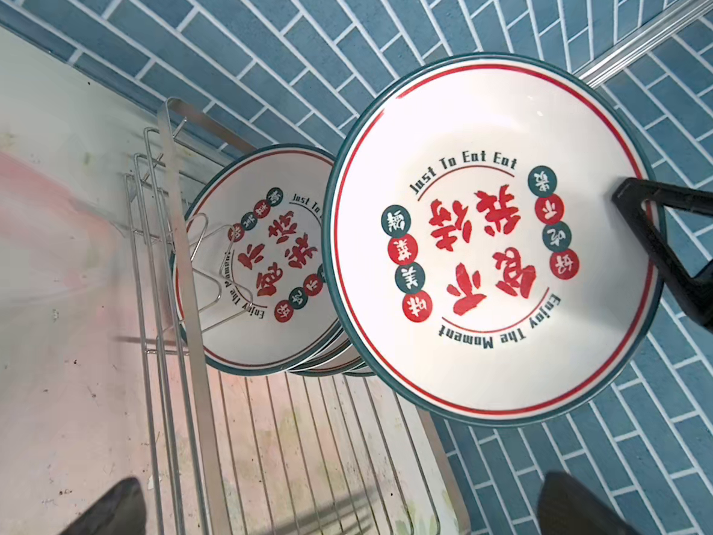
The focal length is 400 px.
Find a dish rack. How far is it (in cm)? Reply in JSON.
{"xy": [302, 484], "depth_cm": 41.6}
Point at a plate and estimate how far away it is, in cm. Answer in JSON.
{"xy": [495, 293], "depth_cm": 23.1}
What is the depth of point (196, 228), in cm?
39.5
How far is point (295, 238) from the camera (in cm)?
37.4
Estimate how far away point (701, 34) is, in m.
0.690
